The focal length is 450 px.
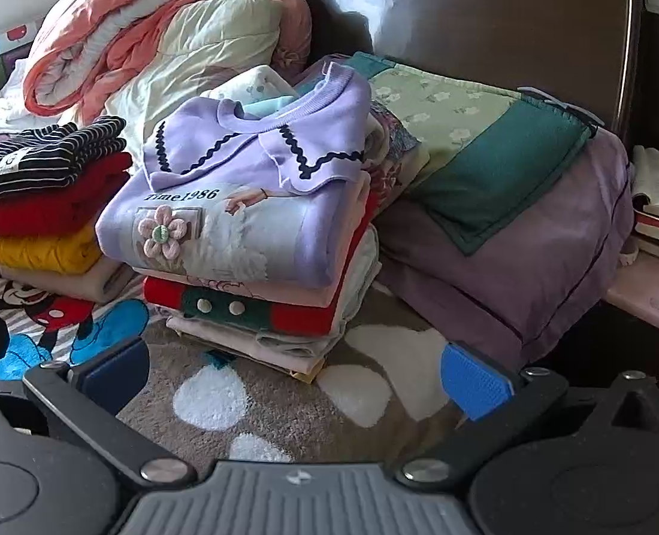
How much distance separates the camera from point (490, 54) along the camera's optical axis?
60.4cm

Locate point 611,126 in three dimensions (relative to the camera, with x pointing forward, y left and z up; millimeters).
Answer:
(498, -390, 182)

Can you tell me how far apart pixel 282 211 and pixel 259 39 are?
577 millimetres

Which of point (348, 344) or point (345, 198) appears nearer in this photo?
point (345, 198)

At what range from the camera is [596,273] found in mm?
418

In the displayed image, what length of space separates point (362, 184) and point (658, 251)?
1.278ft

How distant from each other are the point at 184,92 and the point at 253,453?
0.627m

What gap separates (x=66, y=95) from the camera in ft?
2.585

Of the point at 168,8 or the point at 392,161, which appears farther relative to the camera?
the point at 168,8

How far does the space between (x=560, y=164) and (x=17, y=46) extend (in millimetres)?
1865

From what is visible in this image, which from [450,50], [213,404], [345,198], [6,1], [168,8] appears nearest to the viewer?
[345,198]

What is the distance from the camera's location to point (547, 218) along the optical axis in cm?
42.0

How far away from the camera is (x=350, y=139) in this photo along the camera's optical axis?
32.7cm

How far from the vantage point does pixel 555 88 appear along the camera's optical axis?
1.783ft

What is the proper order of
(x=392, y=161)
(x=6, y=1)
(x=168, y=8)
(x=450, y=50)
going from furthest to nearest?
(x=6, y=1), (x=168, y=8), (x=450, y=50), (x=392, y=161)

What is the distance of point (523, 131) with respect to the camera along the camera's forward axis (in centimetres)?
46.1

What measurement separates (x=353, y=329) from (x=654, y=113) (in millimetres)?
552

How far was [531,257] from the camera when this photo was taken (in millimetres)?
408

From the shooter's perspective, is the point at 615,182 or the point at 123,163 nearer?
the point at 615,182

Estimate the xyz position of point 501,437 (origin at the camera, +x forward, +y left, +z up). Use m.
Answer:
(0.068, -0.030, -0.029)

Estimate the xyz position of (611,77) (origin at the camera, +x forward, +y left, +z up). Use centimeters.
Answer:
(47.6, -39.0, 24.7)

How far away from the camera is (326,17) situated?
81.1cm

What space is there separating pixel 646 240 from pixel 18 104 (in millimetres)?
1586
